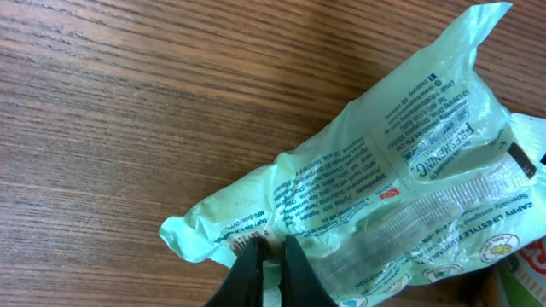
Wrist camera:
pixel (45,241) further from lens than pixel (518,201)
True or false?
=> true
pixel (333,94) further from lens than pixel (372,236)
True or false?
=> true
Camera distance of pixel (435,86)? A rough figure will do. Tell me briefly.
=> 3 inches or so.
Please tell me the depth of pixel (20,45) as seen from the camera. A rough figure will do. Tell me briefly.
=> Depth: 4 inches.
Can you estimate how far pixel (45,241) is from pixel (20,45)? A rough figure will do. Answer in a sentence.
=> It comes to 3 inches.
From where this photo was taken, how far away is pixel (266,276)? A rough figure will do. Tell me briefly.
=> About 4 inches from the camera.
